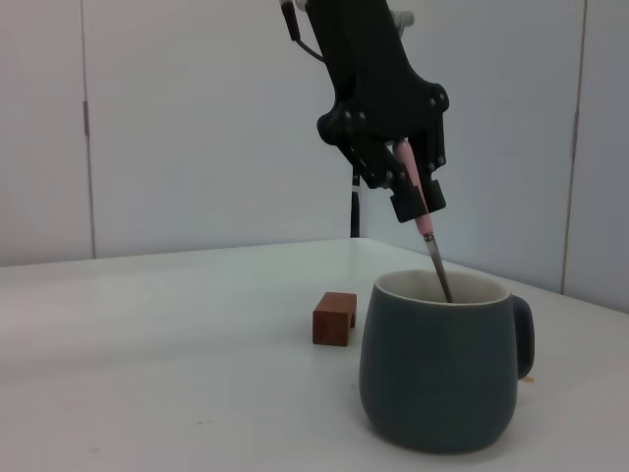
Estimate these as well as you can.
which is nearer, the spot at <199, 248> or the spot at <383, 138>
The spot at <383, 138>.

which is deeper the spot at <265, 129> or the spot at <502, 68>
The spot at <265, 129>.

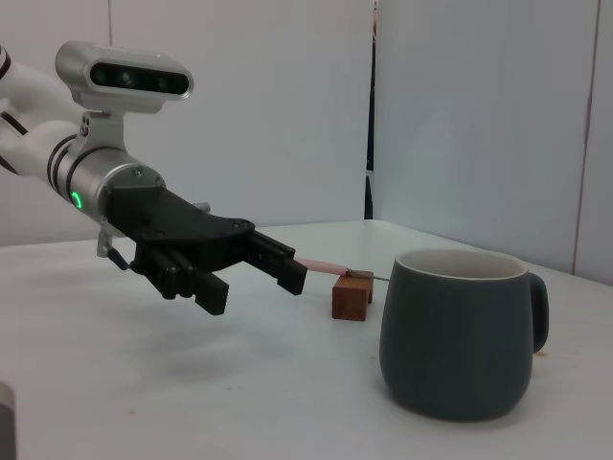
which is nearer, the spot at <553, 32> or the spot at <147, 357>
The spot at <147, 357>.

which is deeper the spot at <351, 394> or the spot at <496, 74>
The spot at <496, 74>.

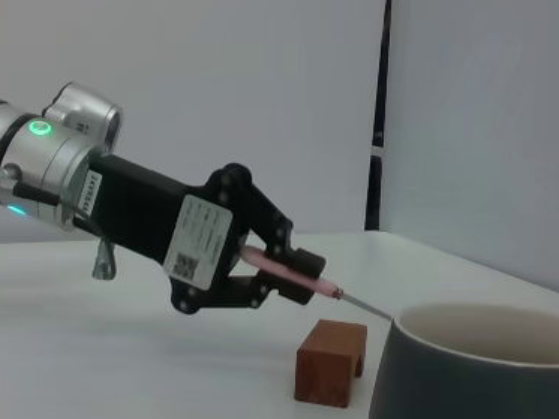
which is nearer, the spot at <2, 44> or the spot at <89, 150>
The spot at <89, 150>.

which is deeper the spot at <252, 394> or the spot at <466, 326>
The spot at <252, 394>.

